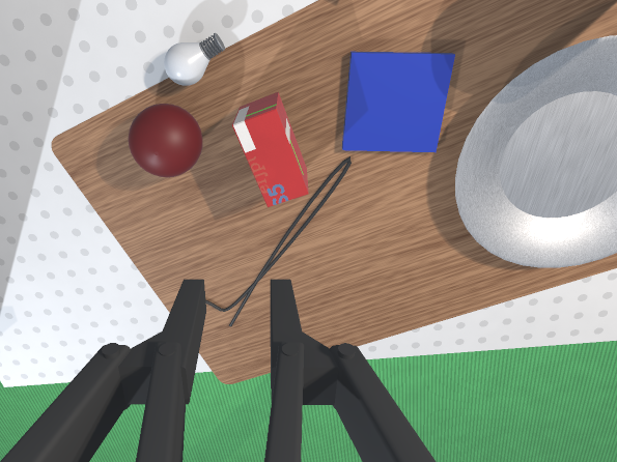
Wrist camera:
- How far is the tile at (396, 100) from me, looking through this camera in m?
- about 0.350 metres
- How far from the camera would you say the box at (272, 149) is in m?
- about 0.317 metres
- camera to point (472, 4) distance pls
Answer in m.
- about 0.326 metres
